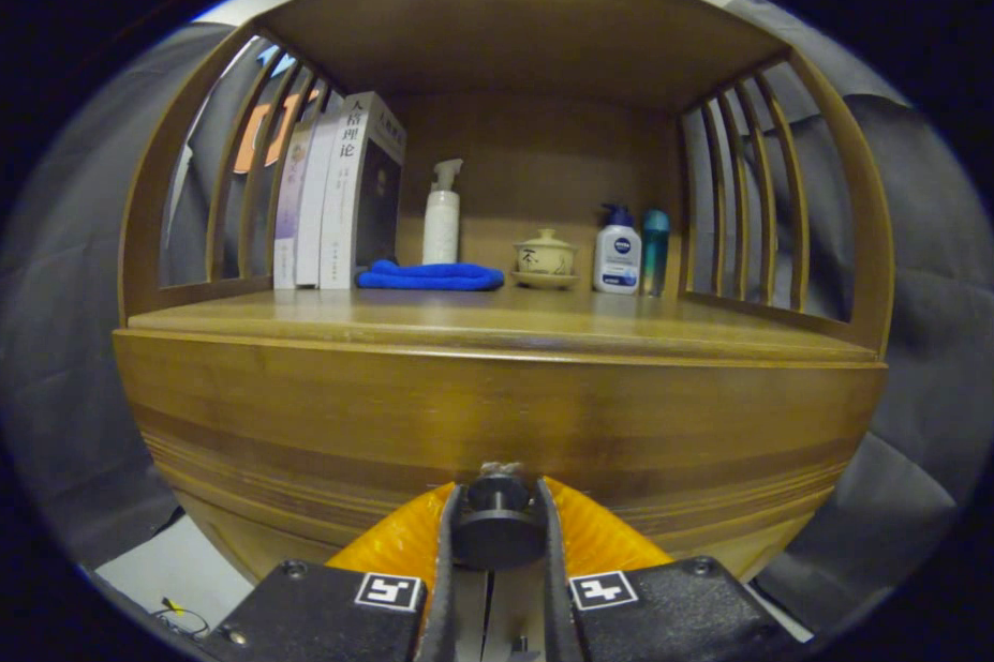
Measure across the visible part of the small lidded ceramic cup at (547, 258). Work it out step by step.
Actual size ≈ 7.2 cm
Opposite edges: (515, 256), (575, 260)
Apparent size = √((575 - 515)² + (260 - 256)²) = 60 px
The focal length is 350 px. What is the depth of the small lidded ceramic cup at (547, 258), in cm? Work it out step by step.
Distance from the camera = focal length × actual size / apparent size = 350 × 7.2 / 60 = 42.0 cm
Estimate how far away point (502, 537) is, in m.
0.101
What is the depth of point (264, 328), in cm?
12.8
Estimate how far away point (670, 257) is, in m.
0.453
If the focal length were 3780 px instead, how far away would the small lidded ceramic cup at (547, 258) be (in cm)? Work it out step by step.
Distance from the camera = focal length × actual size / apparent size = 3780 × 7.2 / 60 = 453.6 cm
